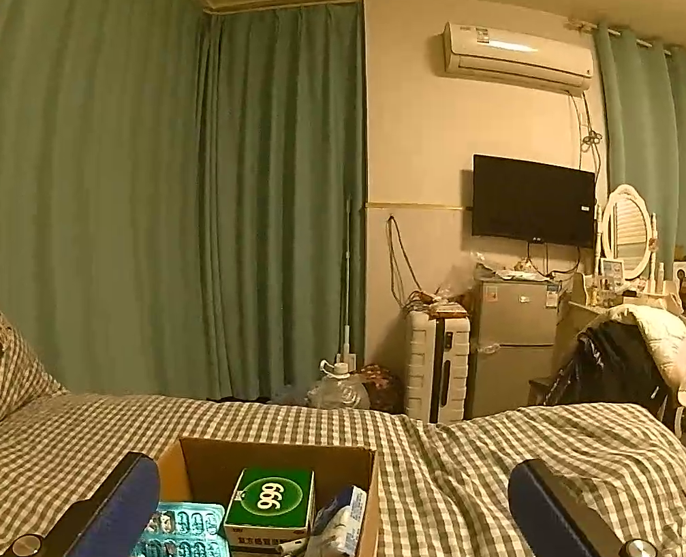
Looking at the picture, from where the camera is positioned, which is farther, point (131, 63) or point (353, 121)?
point (353, 121)

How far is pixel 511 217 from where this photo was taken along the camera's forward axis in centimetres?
210.9

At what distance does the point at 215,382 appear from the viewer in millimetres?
2345

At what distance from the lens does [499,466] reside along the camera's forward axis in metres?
0.502

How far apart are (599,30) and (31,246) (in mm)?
3095

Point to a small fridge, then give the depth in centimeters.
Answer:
[517,343], 181.7 centimeters

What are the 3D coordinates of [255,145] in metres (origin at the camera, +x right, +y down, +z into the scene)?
(-0.495, -0.774, 2.302)

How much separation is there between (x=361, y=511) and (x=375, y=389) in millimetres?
1703

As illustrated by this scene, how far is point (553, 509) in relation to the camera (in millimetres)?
79

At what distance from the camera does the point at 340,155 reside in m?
2.271

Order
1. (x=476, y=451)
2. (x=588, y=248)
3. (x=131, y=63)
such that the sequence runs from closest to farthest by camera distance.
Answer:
(x=476, y=451) < (x=131, y=63) < (x=588, y=248)

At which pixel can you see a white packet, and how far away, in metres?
(336, 534), 0.266 metres

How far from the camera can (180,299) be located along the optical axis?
2.038m

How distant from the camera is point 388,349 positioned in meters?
2.272

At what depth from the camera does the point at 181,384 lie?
195.7 centimetres

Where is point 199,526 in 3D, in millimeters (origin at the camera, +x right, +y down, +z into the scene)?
(-129, 217, 311)

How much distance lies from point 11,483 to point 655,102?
3.224 m

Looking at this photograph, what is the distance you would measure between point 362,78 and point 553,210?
1273mm

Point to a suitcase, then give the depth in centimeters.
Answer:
(439, 363), 182.0 centimeters
